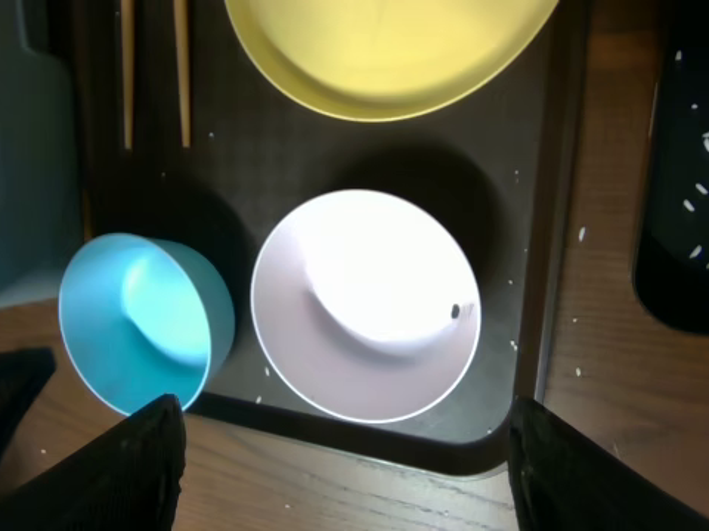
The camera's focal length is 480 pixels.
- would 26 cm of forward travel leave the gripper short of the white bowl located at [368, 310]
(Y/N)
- N.
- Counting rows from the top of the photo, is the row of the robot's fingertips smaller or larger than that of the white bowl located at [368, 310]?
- Larger.
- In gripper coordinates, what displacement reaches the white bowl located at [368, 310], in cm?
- Right 1.6 cm, down 7.3 cm, forward 17.7 cm.
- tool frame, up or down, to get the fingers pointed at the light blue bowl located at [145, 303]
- Down.
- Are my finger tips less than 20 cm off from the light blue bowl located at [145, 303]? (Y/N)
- N.
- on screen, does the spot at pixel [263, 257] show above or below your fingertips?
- Above.
